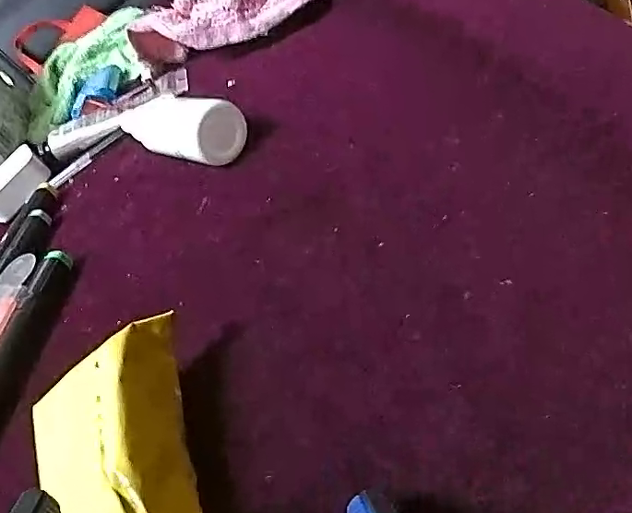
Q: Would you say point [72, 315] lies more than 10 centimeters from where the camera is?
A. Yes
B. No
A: A. Yes
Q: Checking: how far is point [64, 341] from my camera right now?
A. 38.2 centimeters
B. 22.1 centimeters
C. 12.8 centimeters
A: B. 22.1 centimeters
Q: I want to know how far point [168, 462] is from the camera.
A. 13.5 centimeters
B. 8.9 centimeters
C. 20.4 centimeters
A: A. 13.5 centimeters
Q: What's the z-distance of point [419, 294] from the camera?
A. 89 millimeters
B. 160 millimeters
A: B. 160 millimeters
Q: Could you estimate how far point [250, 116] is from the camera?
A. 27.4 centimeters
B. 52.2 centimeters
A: A. 27.4 centimeters
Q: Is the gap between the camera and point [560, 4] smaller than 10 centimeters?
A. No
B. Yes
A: A. No
